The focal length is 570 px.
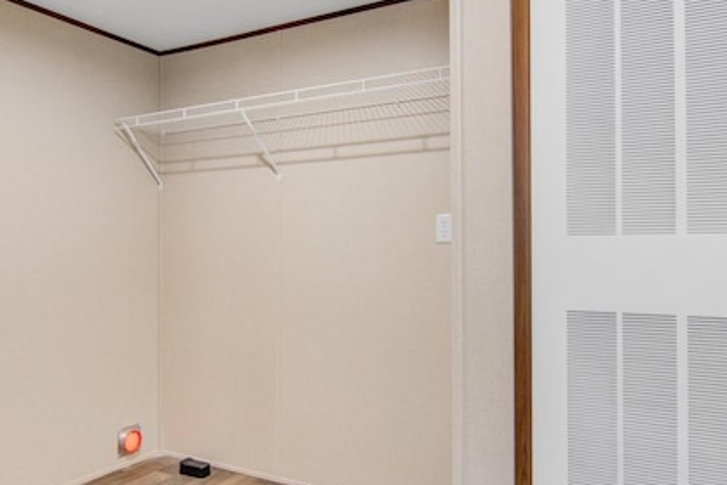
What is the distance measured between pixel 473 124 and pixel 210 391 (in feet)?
7.64

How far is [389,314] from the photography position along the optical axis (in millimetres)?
2690

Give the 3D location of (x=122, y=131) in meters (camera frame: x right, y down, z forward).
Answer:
(-1.37, -0.63, 3.21)

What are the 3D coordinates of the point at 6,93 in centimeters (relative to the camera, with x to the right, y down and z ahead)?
(-168, -70, 265)

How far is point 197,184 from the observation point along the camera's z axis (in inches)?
129

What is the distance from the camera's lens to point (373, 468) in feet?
8.96

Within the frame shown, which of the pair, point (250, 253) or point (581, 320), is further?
point (250, 253)

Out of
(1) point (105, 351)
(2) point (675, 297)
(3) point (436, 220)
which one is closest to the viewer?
(2) point (675, 297)

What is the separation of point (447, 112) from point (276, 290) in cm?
126

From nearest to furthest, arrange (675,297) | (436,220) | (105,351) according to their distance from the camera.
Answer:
(675,297)
(436,220)
(105,351)

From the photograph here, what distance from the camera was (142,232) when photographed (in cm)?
331

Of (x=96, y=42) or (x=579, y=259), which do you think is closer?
(x=579, y=259)

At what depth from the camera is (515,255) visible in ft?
4.86

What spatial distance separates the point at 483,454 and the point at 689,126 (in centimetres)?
95

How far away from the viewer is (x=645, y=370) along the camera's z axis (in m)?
1.34

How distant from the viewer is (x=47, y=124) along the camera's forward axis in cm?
283

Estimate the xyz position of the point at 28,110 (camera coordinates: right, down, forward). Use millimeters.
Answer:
(-1628, -639, 2745)

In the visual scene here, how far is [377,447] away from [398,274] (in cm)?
84

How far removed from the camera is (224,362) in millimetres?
3158

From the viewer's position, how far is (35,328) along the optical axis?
108 inches

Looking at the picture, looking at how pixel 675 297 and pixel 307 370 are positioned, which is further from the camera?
pixel 307 370

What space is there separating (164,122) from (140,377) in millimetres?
1462

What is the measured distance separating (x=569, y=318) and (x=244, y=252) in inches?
80.7
